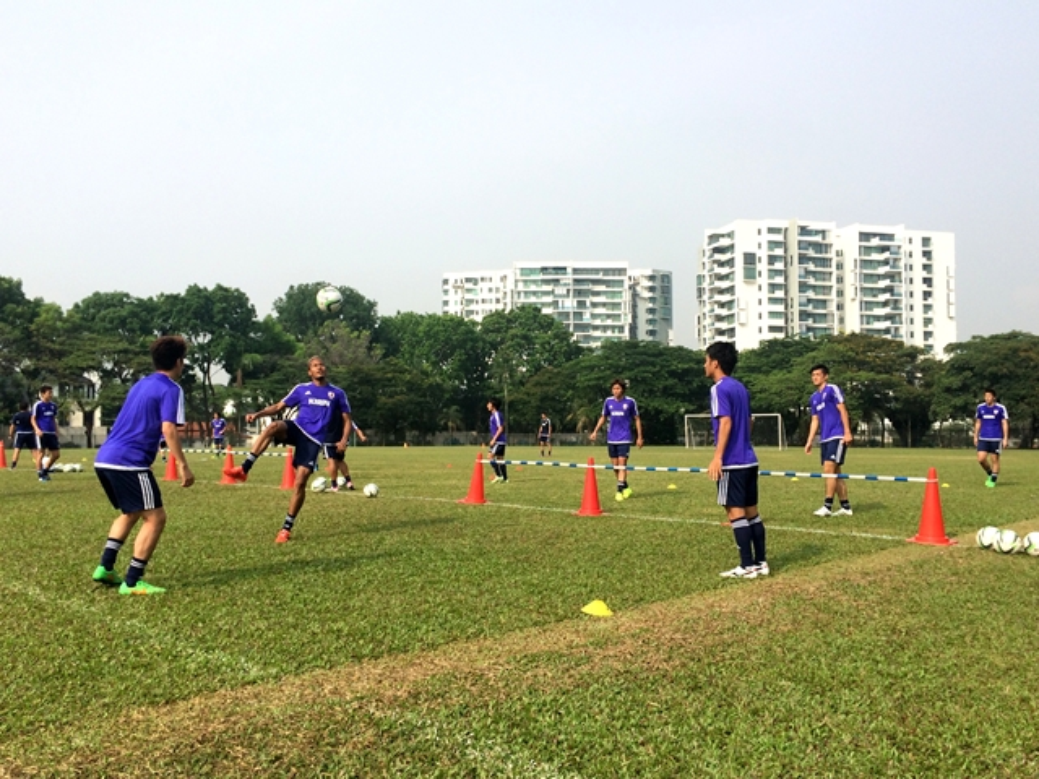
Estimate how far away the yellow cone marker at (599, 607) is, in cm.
600.2
